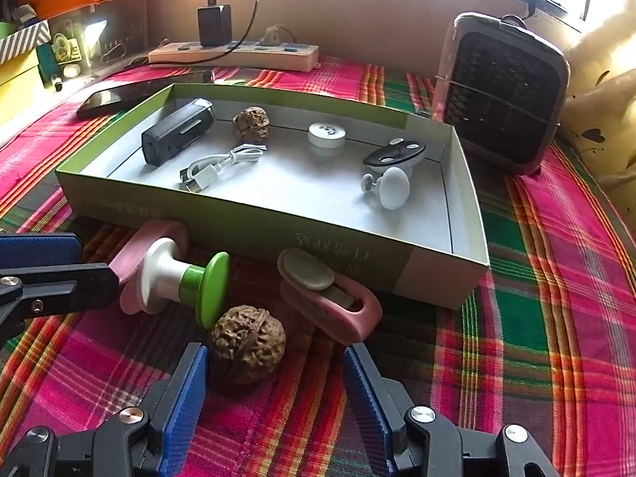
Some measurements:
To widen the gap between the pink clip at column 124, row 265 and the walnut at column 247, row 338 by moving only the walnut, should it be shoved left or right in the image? right
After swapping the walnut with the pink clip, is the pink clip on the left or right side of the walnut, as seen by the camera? right
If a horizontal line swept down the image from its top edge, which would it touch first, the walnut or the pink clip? the pink clip
